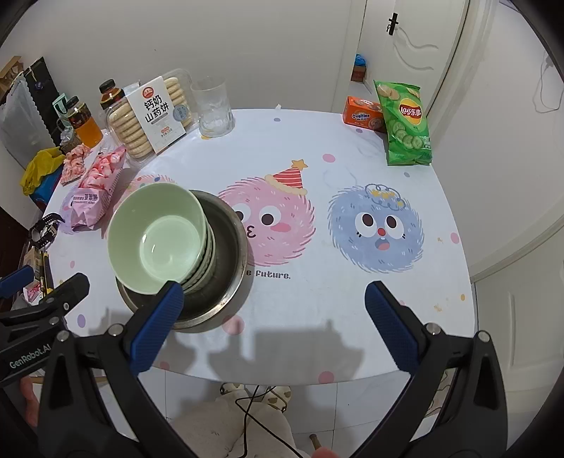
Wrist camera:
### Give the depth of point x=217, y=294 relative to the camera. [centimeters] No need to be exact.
Around 25 cm.

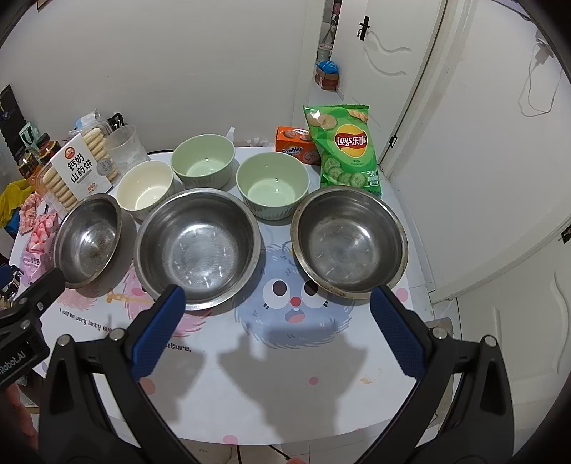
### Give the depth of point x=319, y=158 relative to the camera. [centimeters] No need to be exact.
Around 41 cm.

